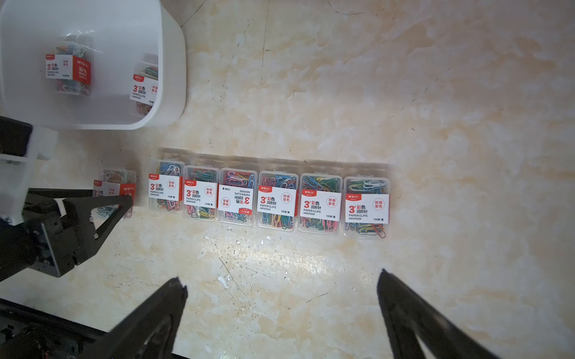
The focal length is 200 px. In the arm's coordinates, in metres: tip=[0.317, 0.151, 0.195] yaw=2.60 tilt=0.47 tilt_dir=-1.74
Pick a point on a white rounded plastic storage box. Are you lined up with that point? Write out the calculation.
White rounded plastic storage box: pixel (130, 31)
Going straight down, the gripper lands at: (305, 213)
Error right in the image: about -0.260 m
Error up in the image: about 0.239 m
Image right, in the arm's axes = (cos(yaw), sin(yaw)) = (cos(2.60), sin(2.60)) = (-0.857, 0.516)
Image up, in the arm's axes = (-sin(yaw), cos(yaw)) = (-0.516, -0.857)
Move = error right * image right + error up * image up = -0.260 * (-0.857, 0.516) + 0.239 * (-0.516, -0.857) = (0.099, -0.339) m
Target = tip + move = (0.317, 0.151) + (0.099, -0.339) = (0.416, -0.188) m
Distance to move = sqrt(0.099^2 + (-0.339)^2) = 0.353 m
Lined up (within 0.02 m)? 0.353 >= 0.02, so no
